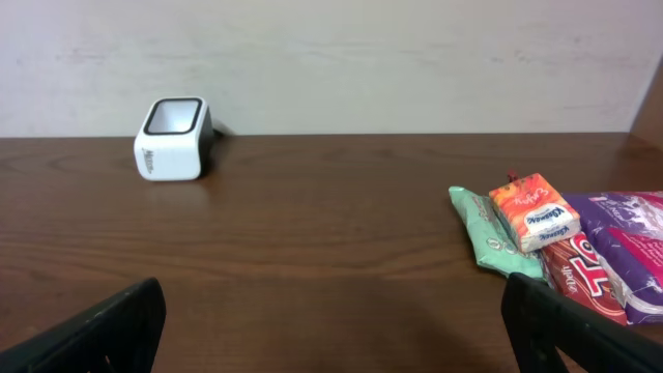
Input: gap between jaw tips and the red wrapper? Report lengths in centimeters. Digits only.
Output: 28.2
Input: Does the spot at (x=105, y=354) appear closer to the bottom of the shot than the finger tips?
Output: yes
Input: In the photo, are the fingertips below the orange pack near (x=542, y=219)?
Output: yes
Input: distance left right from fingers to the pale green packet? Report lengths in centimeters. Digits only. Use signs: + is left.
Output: -15.7
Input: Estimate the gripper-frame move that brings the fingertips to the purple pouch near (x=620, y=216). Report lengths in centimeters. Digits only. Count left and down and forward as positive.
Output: (-27.2, 8.5, 20.2)
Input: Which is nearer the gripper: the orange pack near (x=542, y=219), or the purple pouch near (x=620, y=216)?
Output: orange pack
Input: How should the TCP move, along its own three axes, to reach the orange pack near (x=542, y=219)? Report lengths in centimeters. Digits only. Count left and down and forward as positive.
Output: (-19.4, 8.4, 19.4)
